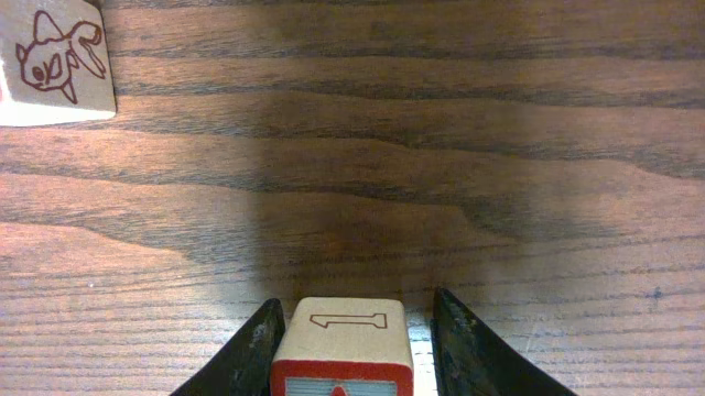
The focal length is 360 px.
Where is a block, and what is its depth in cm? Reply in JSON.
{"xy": [344, 352], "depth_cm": 7.8}
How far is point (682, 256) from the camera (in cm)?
9.1
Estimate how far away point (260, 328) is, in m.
0.08
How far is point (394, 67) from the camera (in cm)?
9.1
